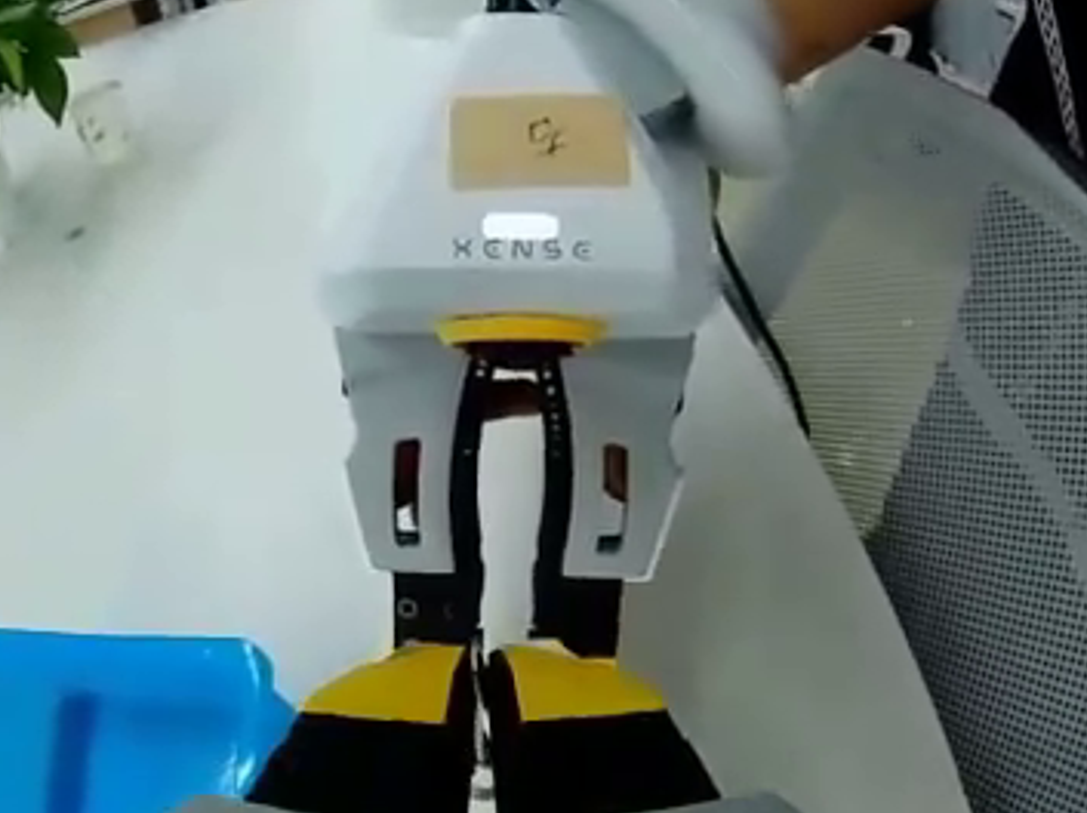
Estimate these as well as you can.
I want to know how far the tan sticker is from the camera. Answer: 0.089 meters
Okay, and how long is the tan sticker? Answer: 0.025 meters
